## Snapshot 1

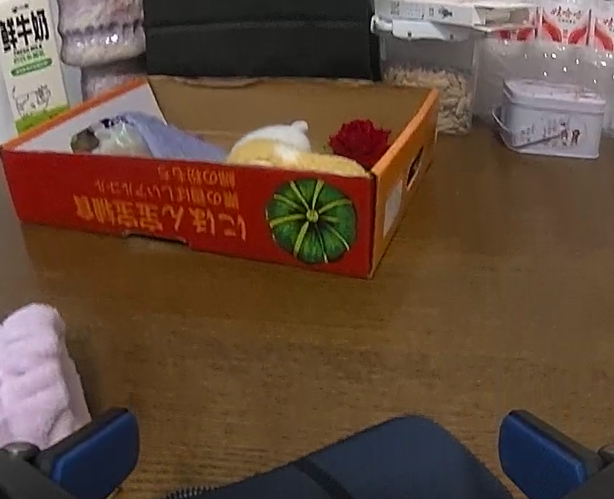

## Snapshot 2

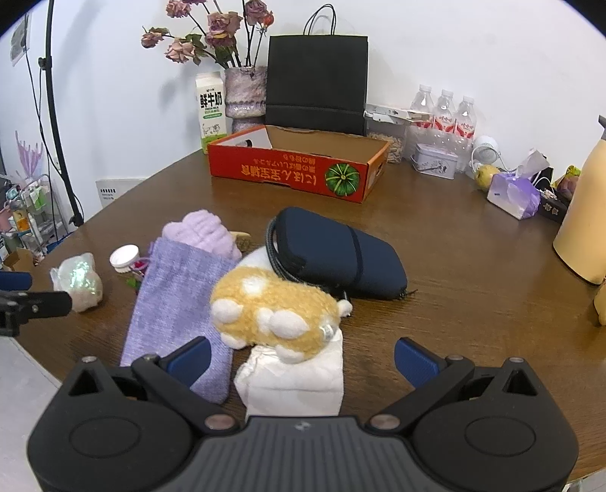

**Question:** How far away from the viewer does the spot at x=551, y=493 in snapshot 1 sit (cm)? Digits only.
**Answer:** 9.7

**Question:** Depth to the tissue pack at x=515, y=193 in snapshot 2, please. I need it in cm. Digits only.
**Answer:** 45.2

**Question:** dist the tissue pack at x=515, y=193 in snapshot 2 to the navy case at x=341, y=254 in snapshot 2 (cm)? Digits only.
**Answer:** 49.1

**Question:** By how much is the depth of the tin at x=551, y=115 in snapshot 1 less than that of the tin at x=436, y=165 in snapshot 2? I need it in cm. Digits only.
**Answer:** 8.7

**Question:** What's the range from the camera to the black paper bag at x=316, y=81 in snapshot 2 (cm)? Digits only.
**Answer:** 56.4

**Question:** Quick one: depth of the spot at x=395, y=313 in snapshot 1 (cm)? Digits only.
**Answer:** 31.3

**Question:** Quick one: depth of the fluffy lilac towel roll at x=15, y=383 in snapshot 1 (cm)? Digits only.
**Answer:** 19.8

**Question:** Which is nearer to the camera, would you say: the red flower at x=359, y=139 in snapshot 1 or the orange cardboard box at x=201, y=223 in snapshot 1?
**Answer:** orange cardboard box

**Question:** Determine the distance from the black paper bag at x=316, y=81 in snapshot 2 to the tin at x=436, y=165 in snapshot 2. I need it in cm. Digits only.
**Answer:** 35.2

